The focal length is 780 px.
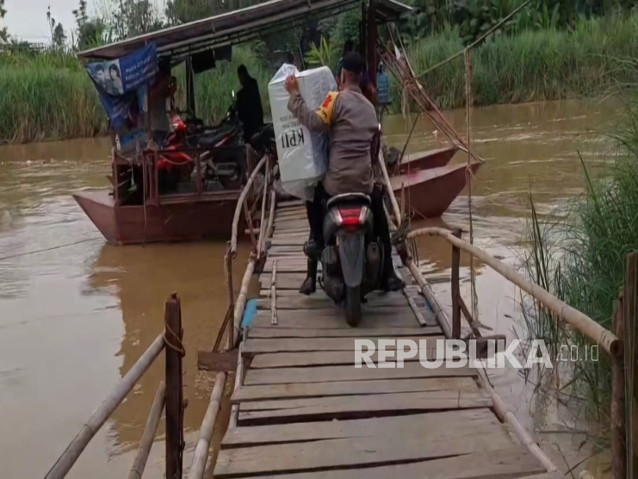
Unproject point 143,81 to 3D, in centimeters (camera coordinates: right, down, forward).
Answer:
(-163, -147, 718)

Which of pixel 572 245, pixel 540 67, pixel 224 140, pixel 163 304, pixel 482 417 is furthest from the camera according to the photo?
pixel 540 67

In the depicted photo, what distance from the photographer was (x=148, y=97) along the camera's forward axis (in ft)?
24.4

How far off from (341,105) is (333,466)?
83.2 inches

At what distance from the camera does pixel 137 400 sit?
14.4 feet

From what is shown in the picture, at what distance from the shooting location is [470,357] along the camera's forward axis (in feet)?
11.7

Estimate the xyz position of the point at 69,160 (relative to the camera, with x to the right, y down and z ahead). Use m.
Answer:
(-4.61, -1.45, 14.23)

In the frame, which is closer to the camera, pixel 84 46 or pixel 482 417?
pixel 482 417

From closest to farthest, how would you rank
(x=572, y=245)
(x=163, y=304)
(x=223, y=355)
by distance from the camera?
1. (x=223, y=355)
2. (x=572, y=245)
3. (x=163, y=304)

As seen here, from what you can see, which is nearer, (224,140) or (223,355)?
(223,355)

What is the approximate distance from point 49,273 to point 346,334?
13.9ft

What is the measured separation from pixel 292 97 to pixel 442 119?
433 centimetres

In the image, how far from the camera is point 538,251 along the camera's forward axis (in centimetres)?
477

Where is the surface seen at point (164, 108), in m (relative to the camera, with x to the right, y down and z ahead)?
(-1.56, -1.33, 7.85)

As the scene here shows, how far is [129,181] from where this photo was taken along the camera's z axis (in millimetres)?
8141

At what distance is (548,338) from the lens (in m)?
4.20

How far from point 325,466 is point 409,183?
534 cm

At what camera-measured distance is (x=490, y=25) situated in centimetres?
2004

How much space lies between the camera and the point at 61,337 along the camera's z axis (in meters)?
5.49

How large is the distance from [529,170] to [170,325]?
345 inches

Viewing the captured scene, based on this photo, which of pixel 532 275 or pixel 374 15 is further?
pixel 374 15

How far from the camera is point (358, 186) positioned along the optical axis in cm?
417

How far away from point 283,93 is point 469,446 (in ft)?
7.62
